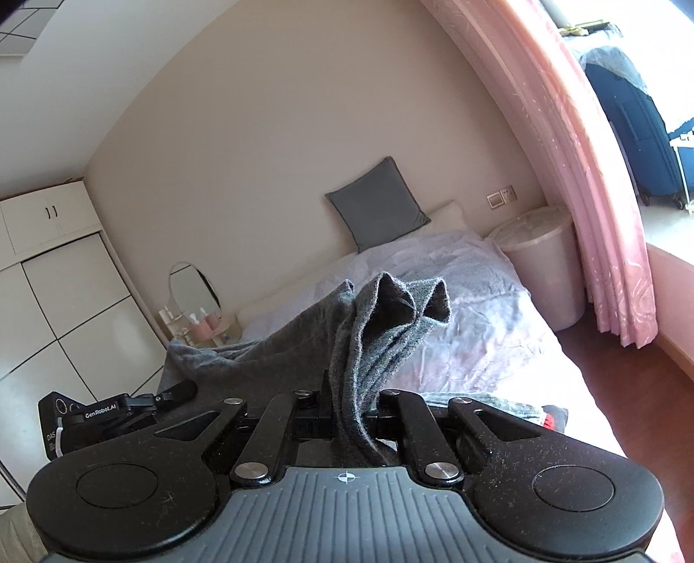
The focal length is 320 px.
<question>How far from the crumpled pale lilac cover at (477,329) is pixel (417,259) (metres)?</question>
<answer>0.54 m</answer>
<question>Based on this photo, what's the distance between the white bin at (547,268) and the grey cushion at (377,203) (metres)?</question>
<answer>0.91 m</answer>
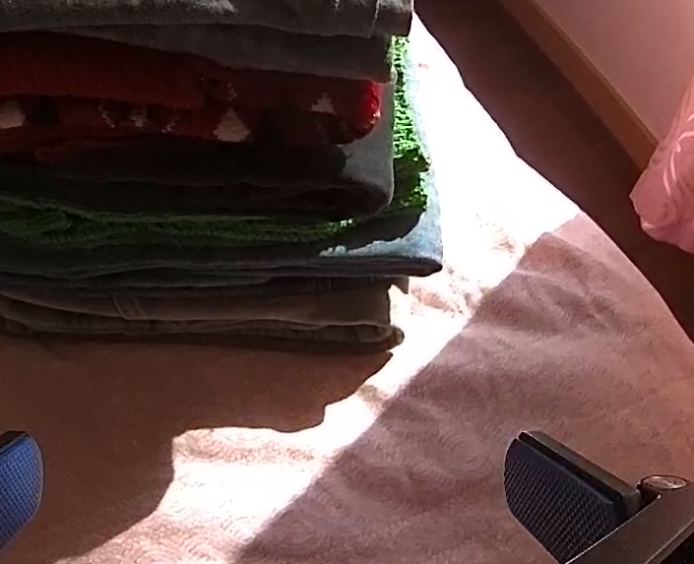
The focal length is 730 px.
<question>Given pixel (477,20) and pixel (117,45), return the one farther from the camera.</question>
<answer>pixel (477,20)</answer>
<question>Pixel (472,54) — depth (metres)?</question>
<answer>1.45 m</answer>
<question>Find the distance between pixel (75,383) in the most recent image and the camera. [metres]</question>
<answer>0.47 m</answer>
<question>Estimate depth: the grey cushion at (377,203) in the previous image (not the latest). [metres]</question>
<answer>1.64 m</answer>
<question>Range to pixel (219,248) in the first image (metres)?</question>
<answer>2.02 m</answer>
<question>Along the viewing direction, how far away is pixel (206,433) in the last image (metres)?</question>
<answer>0.44 m</answer>
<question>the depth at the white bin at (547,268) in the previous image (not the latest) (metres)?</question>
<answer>1.27 m</answer>
